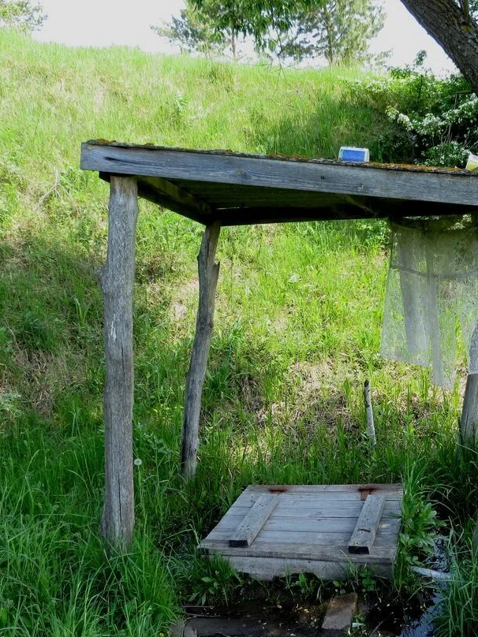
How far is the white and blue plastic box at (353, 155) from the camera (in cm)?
311.4
